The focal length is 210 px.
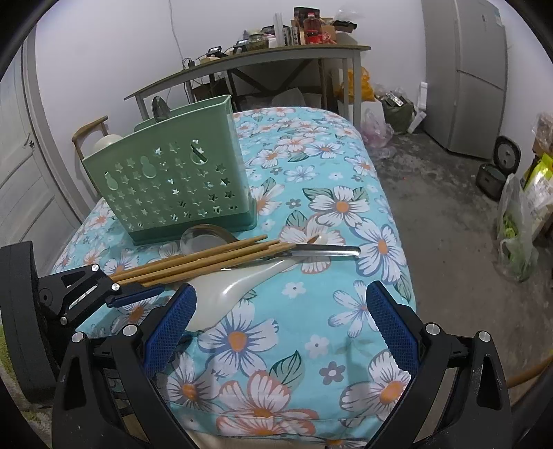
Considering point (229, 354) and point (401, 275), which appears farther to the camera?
point (401, 275)

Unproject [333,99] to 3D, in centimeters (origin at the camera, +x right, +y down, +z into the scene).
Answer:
(41.2, -103.7, 146.9)

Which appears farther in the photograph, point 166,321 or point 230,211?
point 230,211

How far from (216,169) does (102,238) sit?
0.259m

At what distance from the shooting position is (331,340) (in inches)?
5.59

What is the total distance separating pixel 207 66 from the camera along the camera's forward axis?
67.7cm

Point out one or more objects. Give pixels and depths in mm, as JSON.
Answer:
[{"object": "steel spoon", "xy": [207, 238], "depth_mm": 210}, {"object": "green caddy", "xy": [180, 180], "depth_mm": 195}, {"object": "flowered cloth", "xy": [311, 345], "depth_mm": 141}]

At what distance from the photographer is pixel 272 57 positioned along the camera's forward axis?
645 millimetres

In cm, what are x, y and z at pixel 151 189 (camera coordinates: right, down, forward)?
(-14.3, -4.1, 19.6)

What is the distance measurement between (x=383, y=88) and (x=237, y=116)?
5.772 feet

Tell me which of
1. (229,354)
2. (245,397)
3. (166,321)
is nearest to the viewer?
(166,321)

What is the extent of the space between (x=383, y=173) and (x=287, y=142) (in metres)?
1.022

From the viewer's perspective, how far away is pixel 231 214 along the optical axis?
23.3cm

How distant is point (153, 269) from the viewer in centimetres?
19.4

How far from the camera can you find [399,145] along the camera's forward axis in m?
1.454

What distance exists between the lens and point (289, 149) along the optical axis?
349 millimetres

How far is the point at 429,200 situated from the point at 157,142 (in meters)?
1.228

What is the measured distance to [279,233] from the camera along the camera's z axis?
0.223 meters
